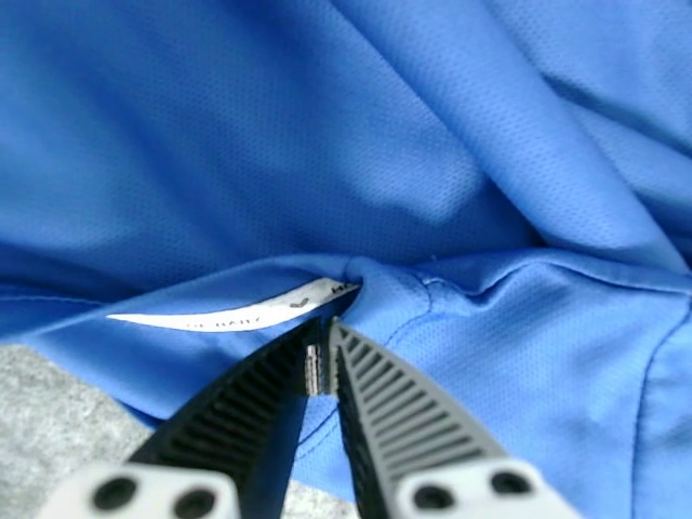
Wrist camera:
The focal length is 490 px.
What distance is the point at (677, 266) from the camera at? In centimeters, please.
~13 centimeters
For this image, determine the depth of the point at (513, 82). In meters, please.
~0.11 meters
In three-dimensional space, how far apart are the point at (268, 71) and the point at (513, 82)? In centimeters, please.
~6 centimeters
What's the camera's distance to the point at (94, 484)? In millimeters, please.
~72 millimeters
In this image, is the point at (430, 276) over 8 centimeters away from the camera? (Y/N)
Y
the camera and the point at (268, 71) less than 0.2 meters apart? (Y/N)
Y
